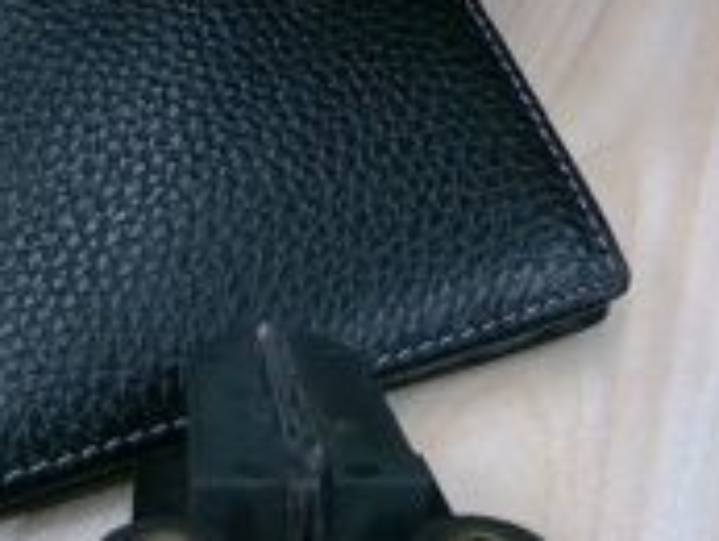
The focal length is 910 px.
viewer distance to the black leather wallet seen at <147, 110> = 12 cm
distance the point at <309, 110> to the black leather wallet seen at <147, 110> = 2 cm
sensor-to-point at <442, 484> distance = 12 cm
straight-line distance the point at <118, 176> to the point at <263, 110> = 2 cm
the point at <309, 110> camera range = 13 cm
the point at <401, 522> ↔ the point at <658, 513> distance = 6 cm
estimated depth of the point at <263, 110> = 13 cm
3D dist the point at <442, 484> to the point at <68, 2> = 9 cm
